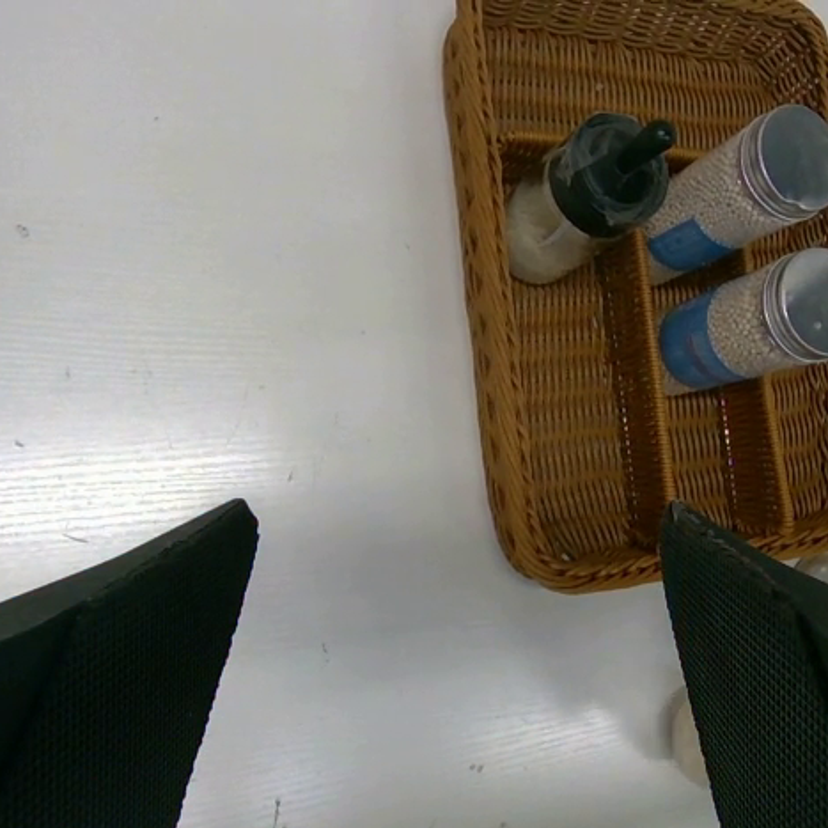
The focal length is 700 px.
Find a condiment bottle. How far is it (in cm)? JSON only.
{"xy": [596, 187], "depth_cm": 36.0}
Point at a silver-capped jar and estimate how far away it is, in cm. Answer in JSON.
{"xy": [773, 176], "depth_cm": 35.2}
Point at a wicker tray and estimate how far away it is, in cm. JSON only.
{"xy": [742, 438], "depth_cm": 48.6}
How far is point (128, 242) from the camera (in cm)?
38.9
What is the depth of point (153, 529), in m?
0.378
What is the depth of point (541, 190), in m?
0.392
